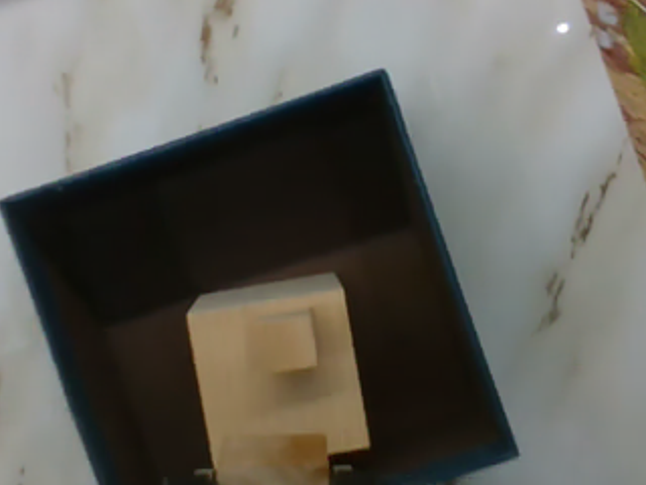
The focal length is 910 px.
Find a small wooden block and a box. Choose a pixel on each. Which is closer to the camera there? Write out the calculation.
Small wooden block: at (279, 334), depth ≈ 31.3 cm
Box: at (279, 195), depth ≈ 38.8 cm
Comparison: 31.3 < 38.8
Answer: small wooden block
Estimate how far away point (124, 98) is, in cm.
39.0
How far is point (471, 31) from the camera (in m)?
0.39
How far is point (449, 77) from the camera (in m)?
0.39
